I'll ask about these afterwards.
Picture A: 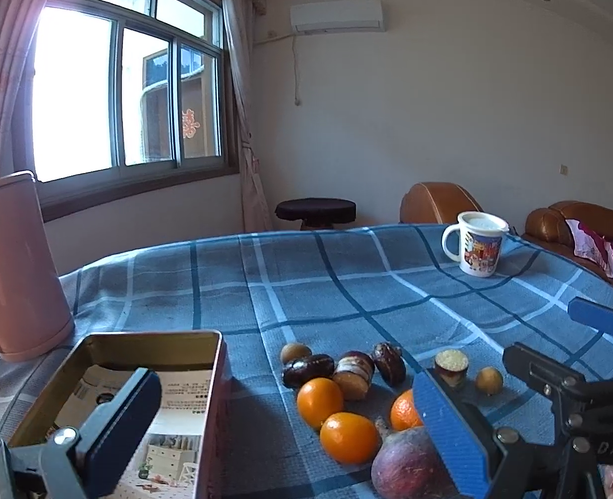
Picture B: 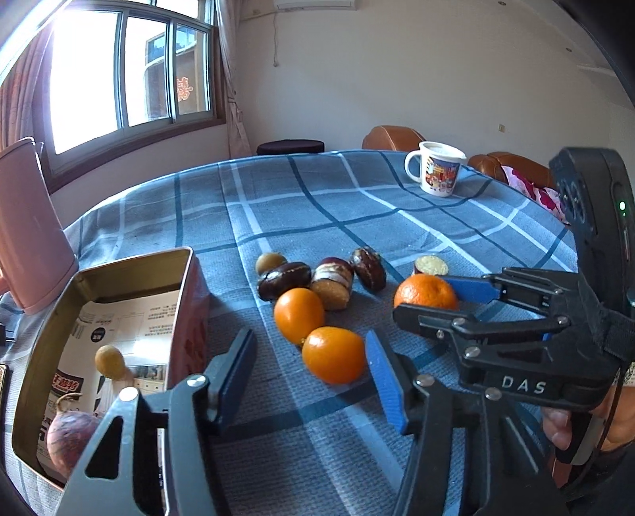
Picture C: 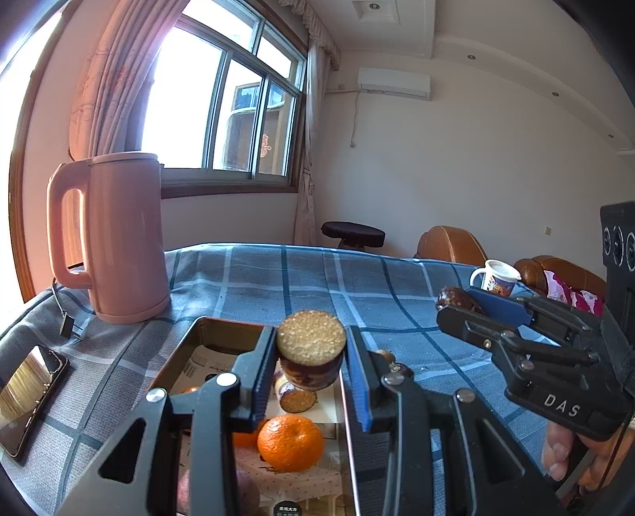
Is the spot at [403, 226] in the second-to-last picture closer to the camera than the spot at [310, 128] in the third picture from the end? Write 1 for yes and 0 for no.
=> 1
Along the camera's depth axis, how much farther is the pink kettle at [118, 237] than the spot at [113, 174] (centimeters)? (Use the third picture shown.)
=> 3.4 centimetres
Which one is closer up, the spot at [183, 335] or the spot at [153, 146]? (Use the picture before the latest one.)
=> the spot at [183, 335]
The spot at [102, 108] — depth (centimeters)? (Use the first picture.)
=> 113.3 centimetres
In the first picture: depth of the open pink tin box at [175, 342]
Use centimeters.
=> 24.9 centimetres
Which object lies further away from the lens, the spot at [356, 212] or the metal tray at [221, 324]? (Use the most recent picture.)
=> the spot at [356, 212]
